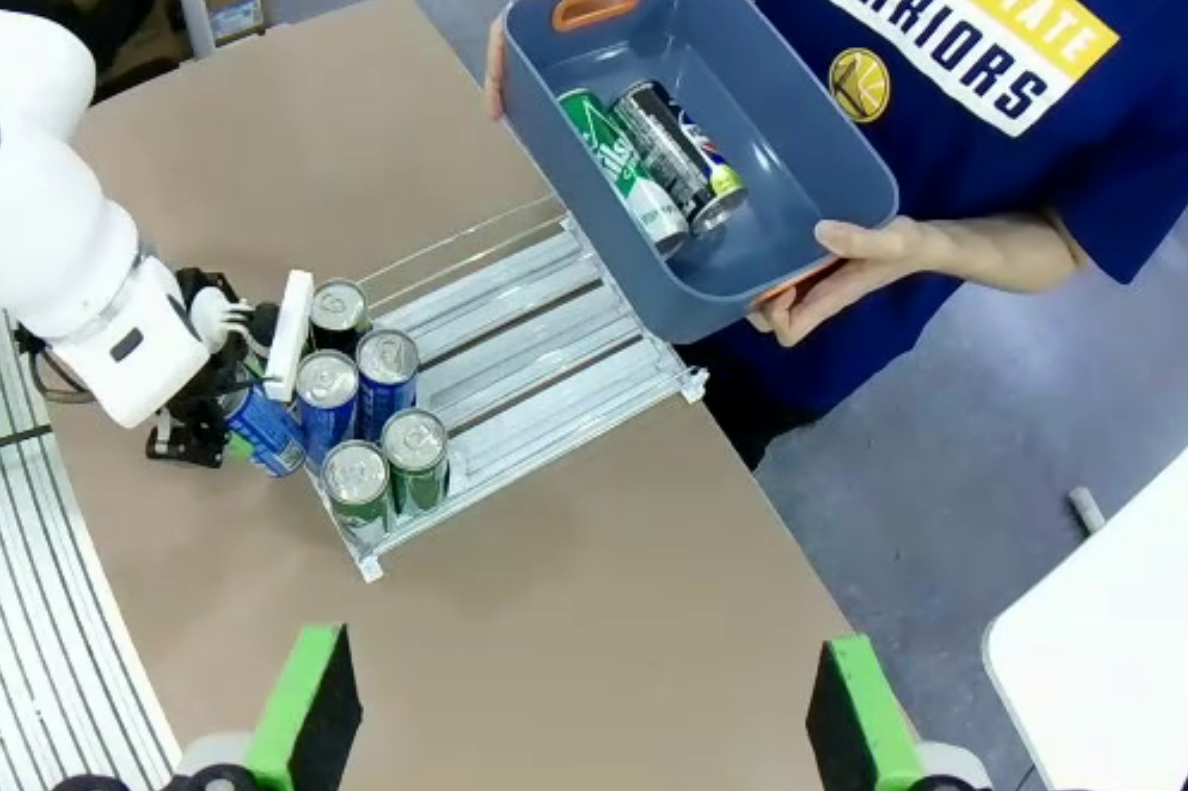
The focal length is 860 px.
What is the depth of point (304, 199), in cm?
89.7
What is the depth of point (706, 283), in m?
0.62
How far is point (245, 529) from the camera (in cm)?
75.1
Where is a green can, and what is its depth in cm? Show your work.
Pixel: (414, 440)
Edges: (390, 467), (449, 454)
Size in pixels = sqrt((449 - 390)^2 + (467 - 454)^2) = 60 px
Actual size: about 4.6 cm
Distance from the camera = focal length * actual size / size in pixels = 860 * 4.6 / 60 = 65.9 cm
